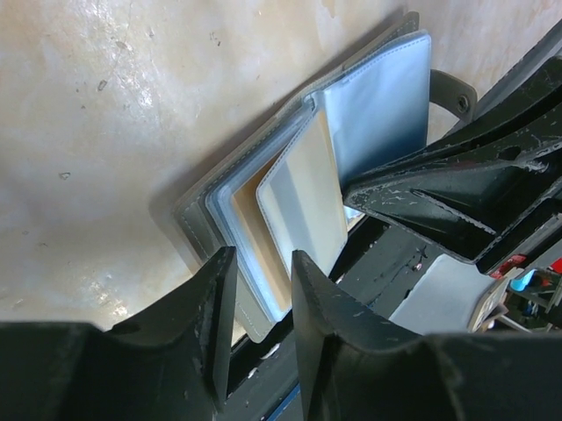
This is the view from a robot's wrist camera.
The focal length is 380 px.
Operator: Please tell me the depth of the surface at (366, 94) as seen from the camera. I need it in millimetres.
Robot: 179
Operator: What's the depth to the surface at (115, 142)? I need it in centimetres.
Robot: 11.6
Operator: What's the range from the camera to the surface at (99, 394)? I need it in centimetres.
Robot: 3.6
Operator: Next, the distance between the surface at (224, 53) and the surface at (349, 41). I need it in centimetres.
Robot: 7.2
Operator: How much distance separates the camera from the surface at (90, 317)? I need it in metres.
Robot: 0.134
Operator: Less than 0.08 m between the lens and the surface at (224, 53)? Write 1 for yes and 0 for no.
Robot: 0
